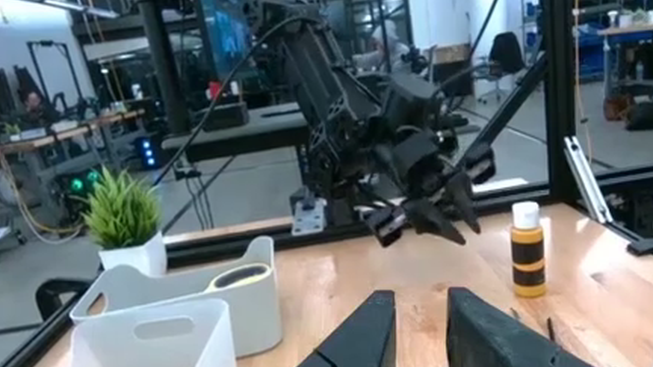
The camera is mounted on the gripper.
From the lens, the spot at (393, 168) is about 62 cm away.
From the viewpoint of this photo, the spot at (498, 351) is 7 cm away.
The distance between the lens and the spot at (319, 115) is 72 cm.
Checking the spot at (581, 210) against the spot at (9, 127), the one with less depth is the spot at (581, 210).
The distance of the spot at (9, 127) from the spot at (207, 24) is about 353 cm.
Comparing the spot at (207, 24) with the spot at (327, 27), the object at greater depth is the spot at (207, 24).
